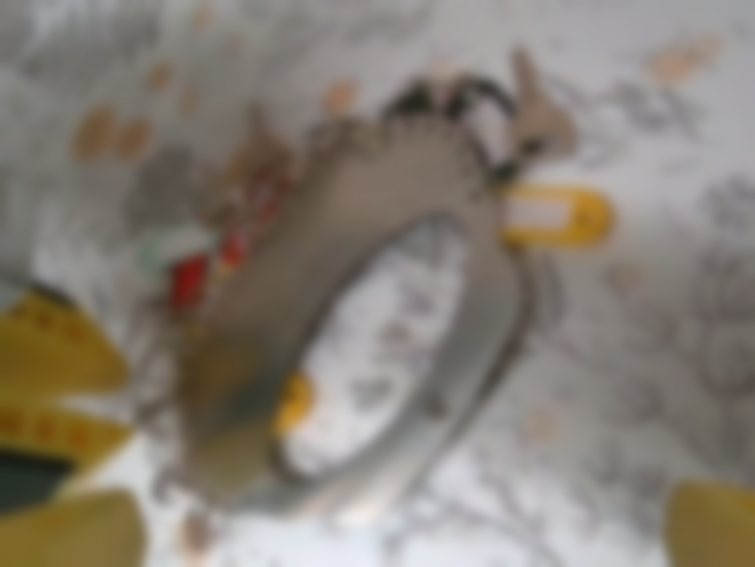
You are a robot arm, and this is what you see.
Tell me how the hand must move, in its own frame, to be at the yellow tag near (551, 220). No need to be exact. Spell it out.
Right by fifty-two millimetres; up by fifteen millimetres; forward by one hundred fourteen millimetres.

